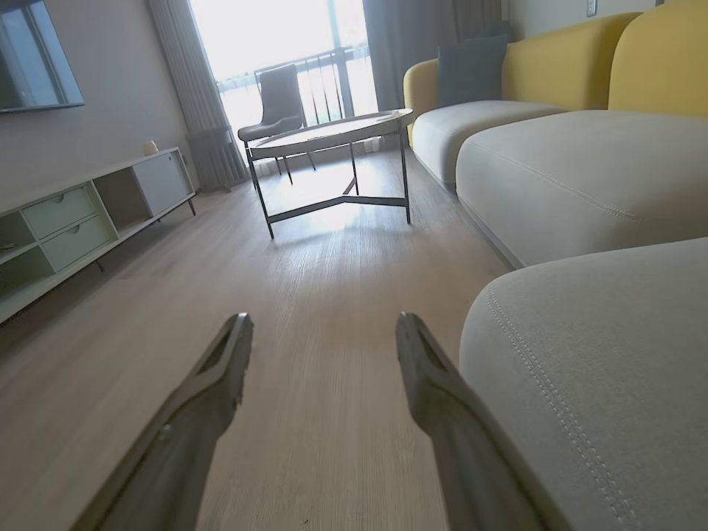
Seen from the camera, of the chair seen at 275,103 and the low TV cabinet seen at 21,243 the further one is the chair.
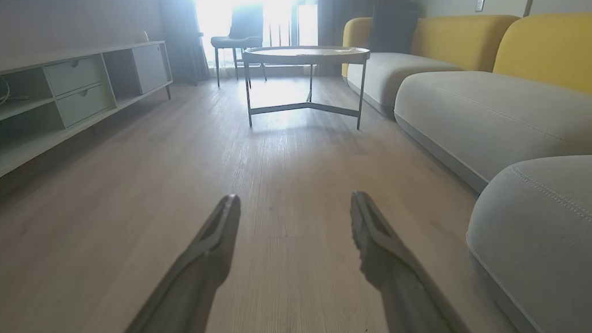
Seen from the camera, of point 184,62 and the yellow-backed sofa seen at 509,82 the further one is point 184,62.
